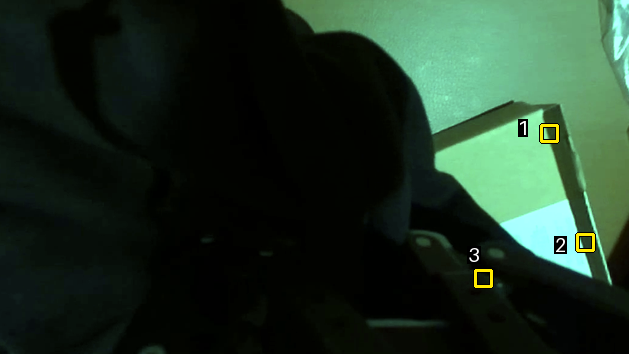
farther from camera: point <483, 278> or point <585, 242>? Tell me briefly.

Point <585, 242> sits farther back.

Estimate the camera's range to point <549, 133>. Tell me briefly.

Approximately 23.3 centimetres.

